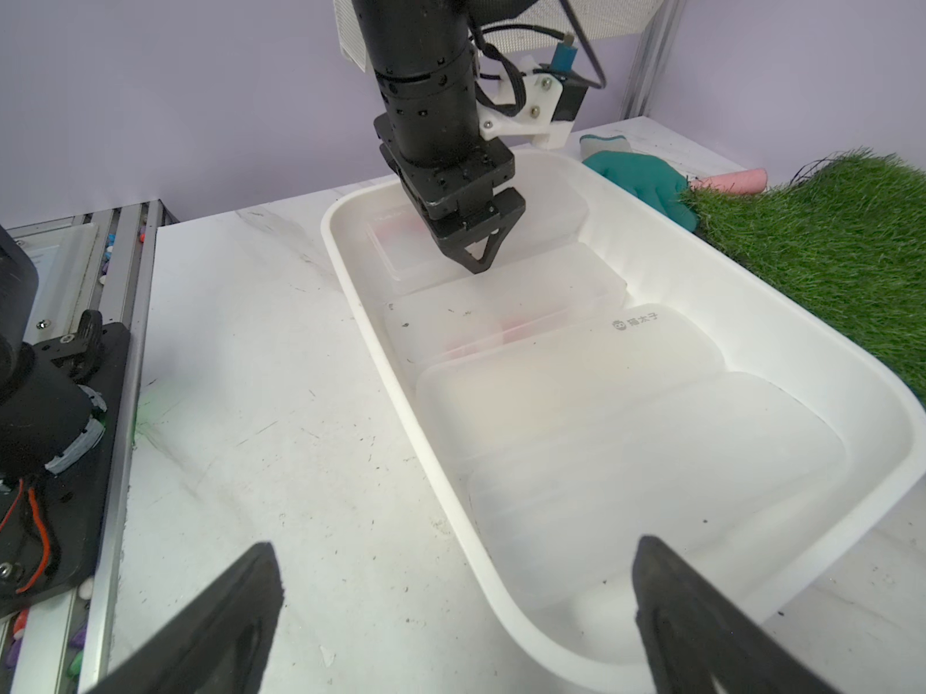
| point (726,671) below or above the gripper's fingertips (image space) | below |
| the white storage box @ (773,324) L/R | right |
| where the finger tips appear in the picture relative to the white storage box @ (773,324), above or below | below |
